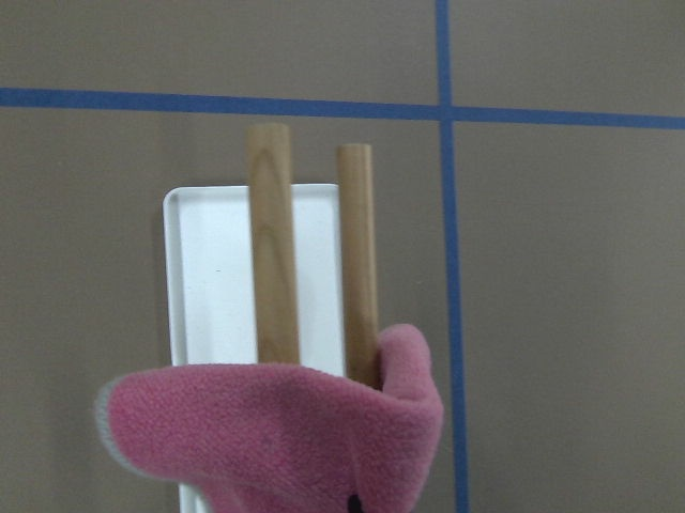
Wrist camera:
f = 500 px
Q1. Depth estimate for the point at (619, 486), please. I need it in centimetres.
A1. 37.5 cm

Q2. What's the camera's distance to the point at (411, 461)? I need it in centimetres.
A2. 13.0 cm

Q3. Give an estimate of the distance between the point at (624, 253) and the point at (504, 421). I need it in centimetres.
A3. 15.9 cm

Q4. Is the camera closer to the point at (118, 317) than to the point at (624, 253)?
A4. yes

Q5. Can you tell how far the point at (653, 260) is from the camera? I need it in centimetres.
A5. 38.7 cm

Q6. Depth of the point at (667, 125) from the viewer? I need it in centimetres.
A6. 39.3 cm

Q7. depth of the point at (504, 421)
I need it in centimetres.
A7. 34.4 cm

